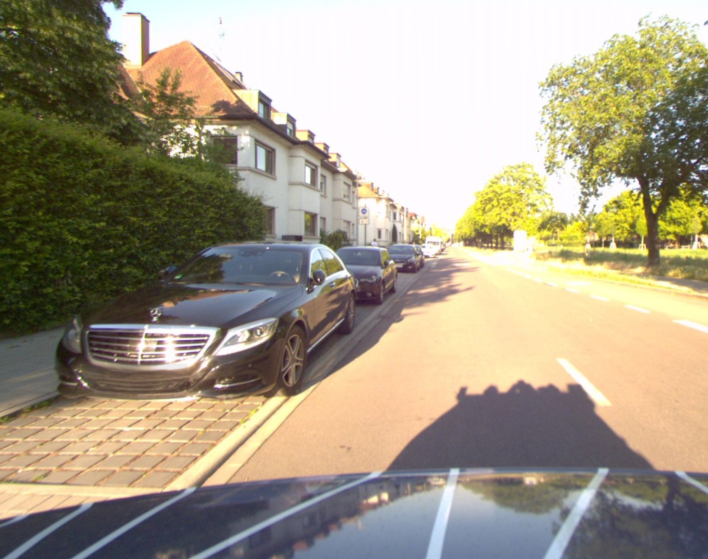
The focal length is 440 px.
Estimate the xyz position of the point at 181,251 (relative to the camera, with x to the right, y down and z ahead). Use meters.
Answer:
(-3.49, -0.63, 10.49)

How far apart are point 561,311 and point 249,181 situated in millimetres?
15833

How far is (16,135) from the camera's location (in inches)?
266

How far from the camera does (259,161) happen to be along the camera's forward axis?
84.3 ft

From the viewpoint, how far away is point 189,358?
395 cm

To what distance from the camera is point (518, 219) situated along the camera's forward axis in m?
53.0

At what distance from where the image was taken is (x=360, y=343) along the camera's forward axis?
759cm

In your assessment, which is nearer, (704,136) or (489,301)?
(489,301)

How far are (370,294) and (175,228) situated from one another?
4289 millimetres

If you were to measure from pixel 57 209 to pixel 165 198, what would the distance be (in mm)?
2573

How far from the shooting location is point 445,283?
16931mm

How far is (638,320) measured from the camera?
762 centimetres

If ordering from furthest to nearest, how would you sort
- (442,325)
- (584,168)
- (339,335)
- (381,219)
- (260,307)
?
1. (381,219)
2. (584,168)
3. (442,325)
4. (339,335)
5. (260,307)

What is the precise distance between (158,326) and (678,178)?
19.9 meters

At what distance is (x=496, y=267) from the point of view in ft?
86.4

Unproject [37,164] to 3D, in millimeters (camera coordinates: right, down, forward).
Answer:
(-4162, -1609, 7107)

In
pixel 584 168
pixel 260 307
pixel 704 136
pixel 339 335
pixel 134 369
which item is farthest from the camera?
pixel 584 168

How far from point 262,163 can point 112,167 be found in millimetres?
18197

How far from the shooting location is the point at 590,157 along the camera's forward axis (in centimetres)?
1686

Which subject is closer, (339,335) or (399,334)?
(339,335)

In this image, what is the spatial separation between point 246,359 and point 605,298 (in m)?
10.2

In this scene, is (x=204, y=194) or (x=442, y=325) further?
(x=204, y=194)

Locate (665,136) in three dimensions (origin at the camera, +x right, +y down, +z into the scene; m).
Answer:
(11.55, -5.31, 13.87)
